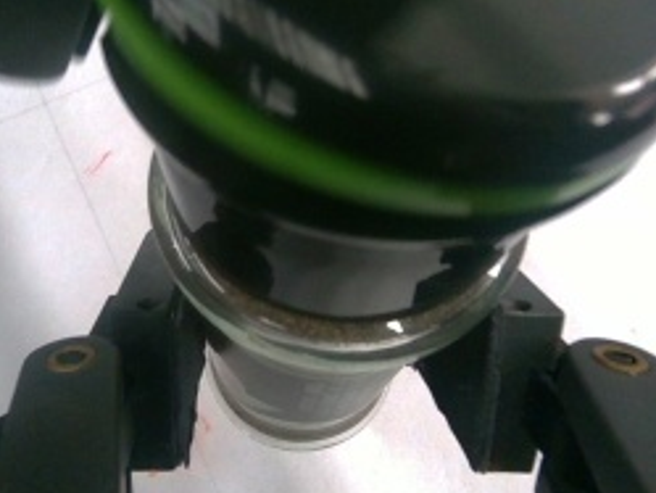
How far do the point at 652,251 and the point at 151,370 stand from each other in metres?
0.201

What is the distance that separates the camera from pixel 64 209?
0.210 metres

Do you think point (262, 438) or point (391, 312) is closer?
point (391, 312)

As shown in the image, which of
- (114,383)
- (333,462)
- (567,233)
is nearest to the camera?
(114,383)

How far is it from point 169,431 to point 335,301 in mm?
31

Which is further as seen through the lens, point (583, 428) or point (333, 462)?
point (333, 462)

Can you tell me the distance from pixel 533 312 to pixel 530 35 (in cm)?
4.6

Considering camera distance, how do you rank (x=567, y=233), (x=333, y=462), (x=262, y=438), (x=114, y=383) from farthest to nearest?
1. (x=567, y=233)
2. (x=333, y=462)
3. (x=262, y=438)
4. (x=114, y=383)

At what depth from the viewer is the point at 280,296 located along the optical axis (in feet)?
0.211

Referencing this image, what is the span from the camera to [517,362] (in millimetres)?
80

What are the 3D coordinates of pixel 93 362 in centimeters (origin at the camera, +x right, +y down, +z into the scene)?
(-2.8, 1.4, 6.5)

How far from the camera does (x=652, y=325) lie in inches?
8.16

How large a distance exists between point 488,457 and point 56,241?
6.94 inches

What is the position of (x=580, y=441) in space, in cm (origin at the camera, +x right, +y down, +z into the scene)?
(2.7, 2.1, 6.7)

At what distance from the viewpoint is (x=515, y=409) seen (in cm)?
8.1

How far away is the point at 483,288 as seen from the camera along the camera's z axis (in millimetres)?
74

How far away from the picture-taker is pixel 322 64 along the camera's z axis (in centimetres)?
4.1

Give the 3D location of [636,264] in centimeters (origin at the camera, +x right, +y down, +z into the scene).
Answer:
(10.7, 0.6, 21.6)

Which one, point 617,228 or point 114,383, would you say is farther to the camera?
point 617,228

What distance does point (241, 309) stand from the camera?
2.65 inches

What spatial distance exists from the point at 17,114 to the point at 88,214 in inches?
2.40

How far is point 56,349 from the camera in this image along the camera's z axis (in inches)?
2.65
